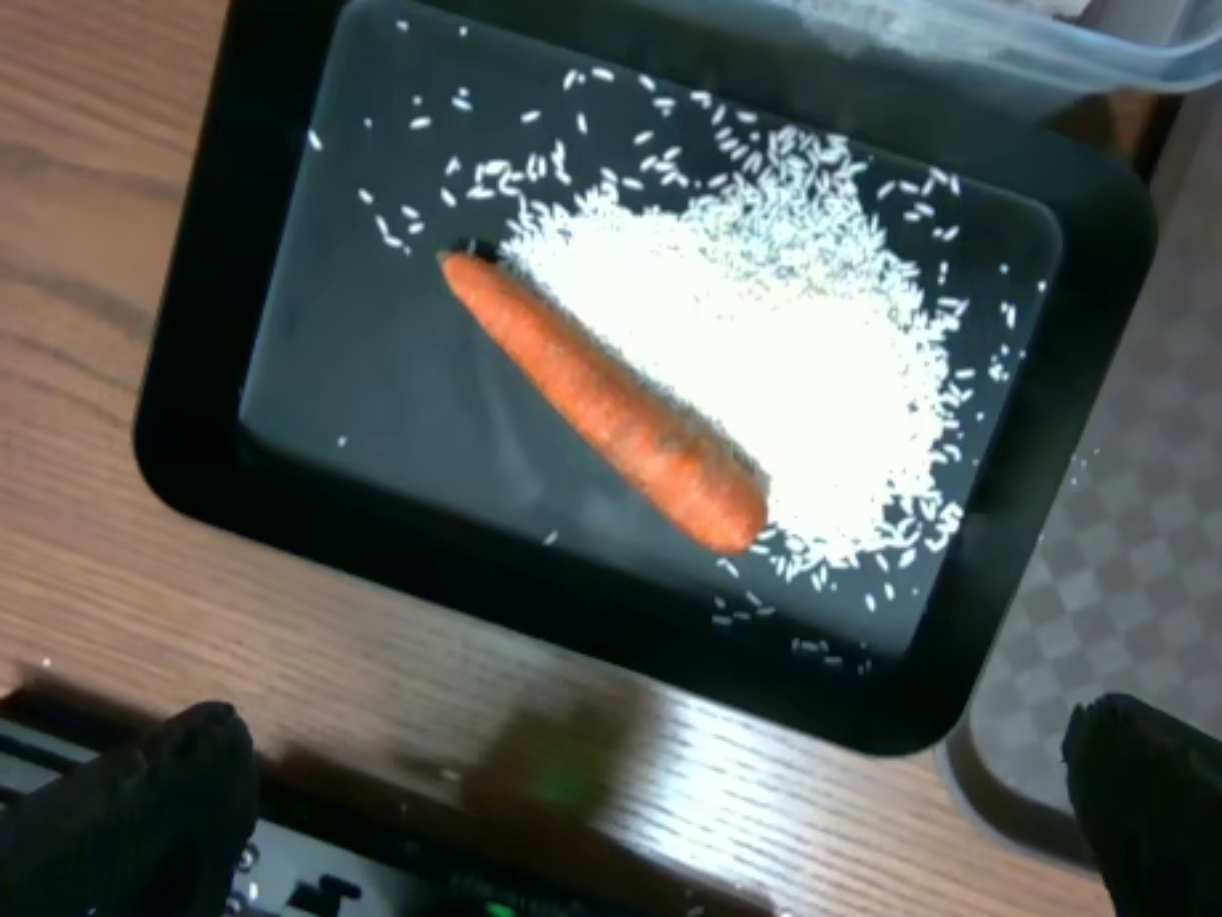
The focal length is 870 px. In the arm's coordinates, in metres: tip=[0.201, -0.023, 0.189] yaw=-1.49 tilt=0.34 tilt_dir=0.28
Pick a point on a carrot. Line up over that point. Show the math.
Carrot: at (676, 461)
Going straight down, the gripper lands at: (690, 484)
Offset right in the image ≈ -0.004 m
Offset up in the image ≈ 0.007 m
Image right, in the arm's axes = (cos(yaw), sin(yaw)) = (cos(-1.49), sin(-1.49)) = (0.081, -0.997)
Image up, in the arm's axes = (-sin(yaw), cos(yaw)) = (0.997, 0.081)
Move = offset right · image right + offset up · image up = -0.004 · (0.081, -0.997) + 0.007 · (0.997, 0.081) = (0.007, 0.005) m
Goal = tip + move = (0.201, -0.023) + (0.007, 0.005) = (0.208, -0.018) m
Distance to move = √(0.007² + 0.005²) = 0.009 m
Lined up already (within 0.02 m)? 0.009 < 0.02, so yes
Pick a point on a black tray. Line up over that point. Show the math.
Black tray: at (421, 503)
Going straight down, the gripper lands at: (690, 484)
Offset right in the image ≈ -0.094 m
Offset up in the image ≈ -0.013 m
Image right, in the arm's axes = (cos(yaw), sin(yaw)) = (cos(-1.49), sin(-1.49)) = (0.081, -0.997)
Image up, in the arm's axes = (-sin(yaw), cos(yaw)) = (0.997, 0.081)
Move = offset right · image right + offset up · image up = -0.094 · (0.081, -0.997) + (-0.013) · (0.997, 0.081) = (-0.021, 0.093) m
Goal = tip + move = (0.201, -0.023) + (-0.021, 0.093) = (0.180, 0.070) m
Distance to move = √((-0.021)² + 0.093²) = 0.095 m
Lined up already (within 0.02 m)? 0.095 ≥ 0.02, so no
